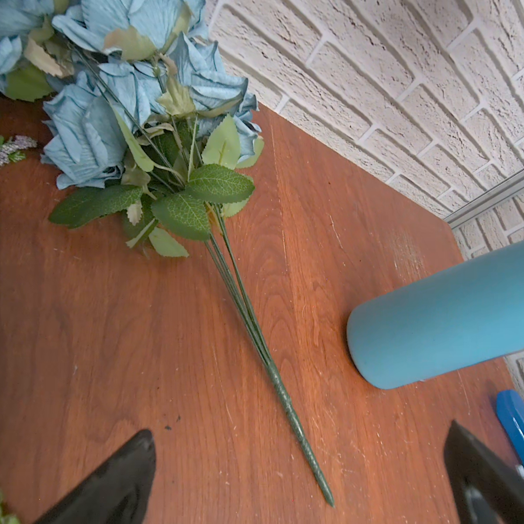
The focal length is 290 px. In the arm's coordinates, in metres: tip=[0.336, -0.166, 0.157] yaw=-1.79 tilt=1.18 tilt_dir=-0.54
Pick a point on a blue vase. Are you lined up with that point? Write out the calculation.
Blue vase: pixel (475, 308)
Spot straight below the gripper: (161, 469)
Gap right in the picture ≈ 0.191 m
Gap up in the picture ≈ 0.106 m
Picture right, in the arm's axes = (cos(yaw), sin(yaw)) = (cos(-1.79), sin(-1.79)) = (-0.217, -0.976)
Picture up, in the arm's axes = (-sin(yaw), cos(yaw)) = (0.976, -0.217)
Move = gap right · picture right + gap up · picture up = 0.191 · (-0.217, -0.976) + 0.106 · (0.976, -0.217) = (0.062, -0.209) m
Target = tip + move = (0.336, -0.166) + (0.062, -0.209) = (0.398, -0.375) m
Distance to move = √(0.062² + (-0.209)²) = 0.218 m
Lined up (within 0.02 m)? 0.218 ≥ 0.02, so no
